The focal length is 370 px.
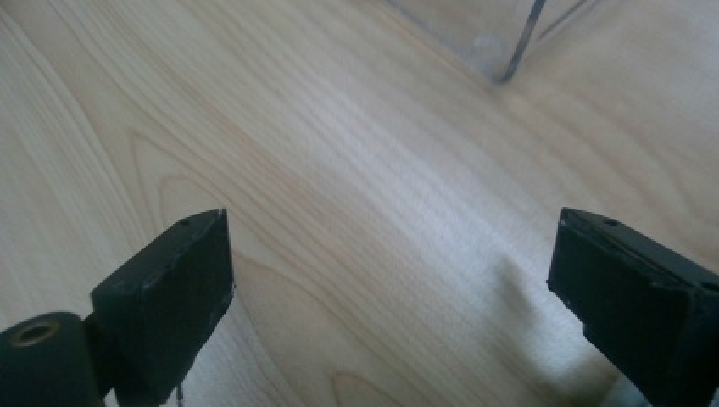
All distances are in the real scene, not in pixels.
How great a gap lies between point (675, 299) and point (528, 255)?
0.197ft

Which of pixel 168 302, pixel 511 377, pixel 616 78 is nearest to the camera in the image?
pixel 168 302

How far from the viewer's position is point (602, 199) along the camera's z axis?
0.123 meters

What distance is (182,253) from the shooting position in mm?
73

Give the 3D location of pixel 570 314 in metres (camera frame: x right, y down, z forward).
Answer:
(0.065, 0.034, 0.113)

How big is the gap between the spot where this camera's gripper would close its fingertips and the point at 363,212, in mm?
21

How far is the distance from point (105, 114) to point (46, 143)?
0.092 ft

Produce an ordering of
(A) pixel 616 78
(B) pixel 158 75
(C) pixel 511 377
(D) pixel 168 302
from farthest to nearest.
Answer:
(B) pixel 158 75 → (A) pixel 616 78 → (C) pixel 511 377 → (D) pixel 168 302

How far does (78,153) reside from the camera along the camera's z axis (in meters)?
0.155

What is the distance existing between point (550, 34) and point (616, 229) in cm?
10.4

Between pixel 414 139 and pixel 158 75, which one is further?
pixel 158 75

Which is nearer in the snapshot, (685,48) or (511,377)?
(511,377)

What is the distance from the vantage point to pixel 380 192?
13.3 centimetres

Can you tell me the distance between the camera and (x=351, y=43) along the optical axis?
158mm

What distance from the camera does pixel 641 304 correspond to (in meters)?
0.066

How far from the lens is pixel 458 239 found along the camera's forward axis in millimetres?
124

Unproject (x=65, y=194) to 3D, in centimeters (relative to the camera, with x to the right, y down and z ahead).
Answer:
(-11.9, -0.4, 14.9)

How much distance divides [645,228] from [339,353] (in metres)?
0.107

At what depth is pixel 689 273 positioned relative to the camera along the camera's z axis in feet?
0.205

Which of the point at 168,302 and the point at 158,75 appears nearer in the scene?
the point at 168,302

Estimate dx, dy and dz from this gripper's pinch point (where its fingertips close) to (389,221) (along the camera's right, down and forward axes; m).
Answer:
(0.002, -0.002, 0.017)

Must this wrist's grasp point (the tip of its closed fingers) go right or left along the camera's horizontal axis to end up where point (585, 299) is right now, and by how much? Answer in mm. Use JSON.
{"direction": "right", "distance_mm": 41}

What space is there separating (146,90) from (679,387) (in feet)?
0.645

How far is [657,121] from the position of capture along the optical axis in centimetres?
13.1

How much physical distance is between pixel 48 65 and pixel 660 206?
0.263 m

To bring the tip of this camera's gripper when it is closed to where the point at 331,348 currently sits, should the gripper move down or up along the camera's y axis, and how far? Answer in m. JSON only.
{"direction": "down", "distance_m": 0.038}

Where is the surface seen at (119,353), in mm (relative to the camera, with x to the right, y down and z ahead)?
(-40, 25, 61)
